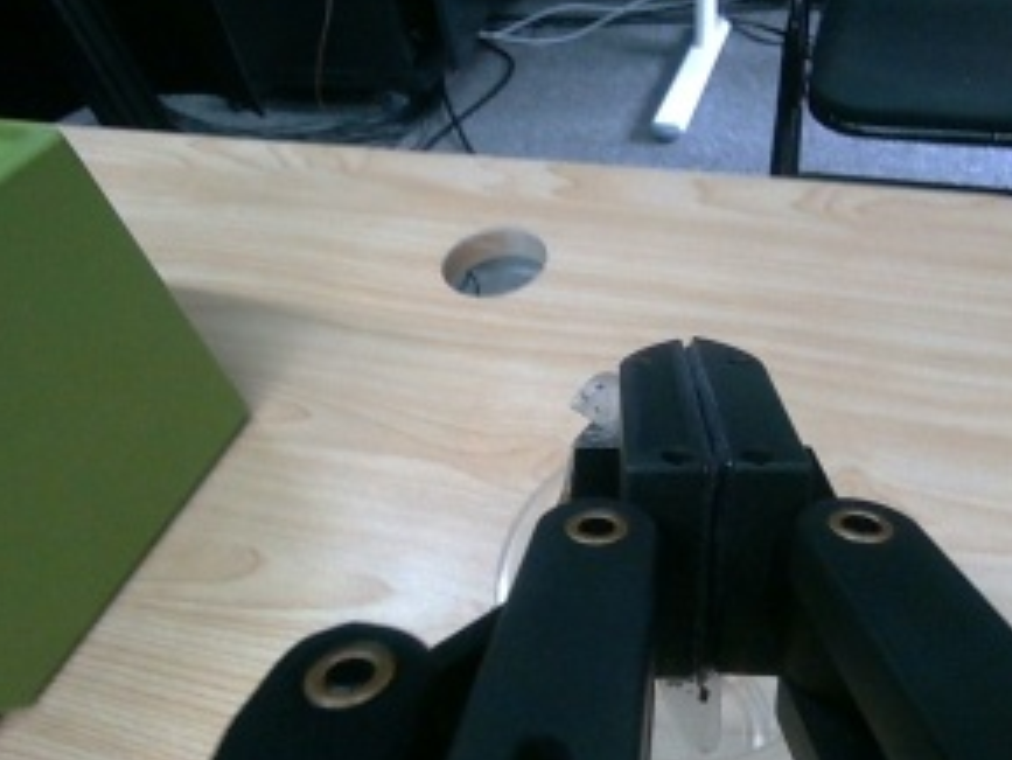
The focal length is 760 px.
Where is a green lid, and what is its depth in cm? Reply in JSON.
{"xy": [26, 446], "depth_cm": 21.7}
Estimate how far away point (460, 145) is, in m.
1.537
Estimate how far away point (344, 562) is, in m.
0.258
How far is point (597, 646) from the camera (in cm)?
5.8
